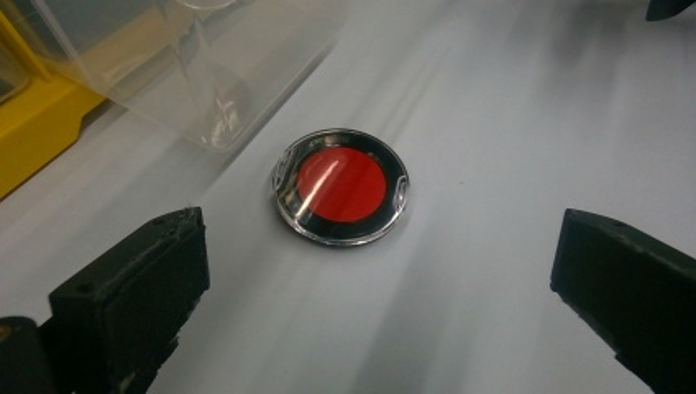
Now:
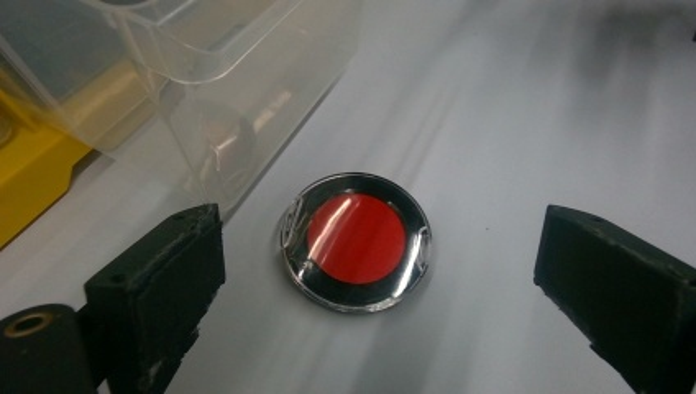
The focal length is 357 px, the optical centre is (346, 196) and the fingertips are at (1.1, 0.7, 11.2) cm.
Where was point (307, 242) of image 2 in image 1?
[297, 186]
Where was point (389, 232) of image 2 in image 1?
[371, 179]
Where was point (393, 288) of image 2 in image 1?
[373, 225]
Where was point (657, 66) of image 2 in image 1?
[625, 50]
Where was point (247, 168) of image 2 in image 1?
[244, 121]
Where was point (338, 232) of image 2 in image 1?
[325, 179]
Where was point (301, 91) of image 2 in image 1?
[294, 58]
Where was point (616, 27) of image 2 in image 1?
[589, 15]
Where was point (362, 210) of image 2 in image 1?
[347, 162]
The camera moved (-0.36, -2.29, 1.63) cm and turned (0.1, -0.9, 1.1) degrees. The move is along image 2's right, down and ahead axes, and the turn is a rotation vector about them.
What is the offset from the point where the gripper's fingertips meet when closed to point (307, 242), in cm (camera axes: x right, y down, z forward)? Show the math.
Match in image 1: (297, 186)
Lens distortion: small
With the camera's turn undone = (297, 186) rotated by (-0.1, 0.9, -1.1) degrees = (303, 188)
Parallax in y = 188 - 242 = -54 px
Pixels from centre = 188 - 196 = -8 px
Depth = (focal length * move down - pixels from centre * move ahead) / parallax = (357 * (-2.29) - (-8) * 1.63) / (-54) = (-817.53 - (-13.04)) / (-54) = -804.49 / (-54) = 14.9 cm
Right of the camera = (x - centre x) * depth / focal length = (307 - 346) * 14.9 / 357 = -1.6 cm
Down from the camera = (y - centre y) * depth / focal length = (242 - 196) * 14.9 / 357 = 1.9 cm
Offset = (right, down, depth) - fingertips = (-1.6, 1.9, 14.9) - (1.1, 0.7, 11.2) = (-2.7, 1.2, 3.7) cm
Between the fingers? no
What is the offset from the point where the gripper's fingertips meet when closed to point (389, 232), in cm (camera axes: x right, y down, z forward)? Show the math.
Match in image 1: (371, 179)
Lens distortion: small
With the camera's turn undone = (371, 179) rotated by (-0.1, 0.9, -1.1) degrees = (376, 179)
Parallax in y = 179 - 232 = -53 px
Pixels from centre = 179 - 196 = -17 px
Depth = (focal length * move down - pixels from centre * move ahead) / parallax = (357 * (-2.29) - (-17) * 1.63) / (-53) = (-817.53 - (-27.71)) / (-53) = -789.82 / (-53) = 14.9 cm
Right of the camera = (x - centre x) * depth / focal length = (389 - 346) * 14.9 / 357 = 1.8 cm
Down from the camera = (y - centre y) * depth / focal length = (232 - 196) * 14.9 / 357 = 1.5 cm
Offset = (right, down, depth) - fingertips = (1.8, 1.5, 14.9) - (1.1, 0.7, 11.2) = (0.7, 0.8, 3.7) cm
Between the fingers? no
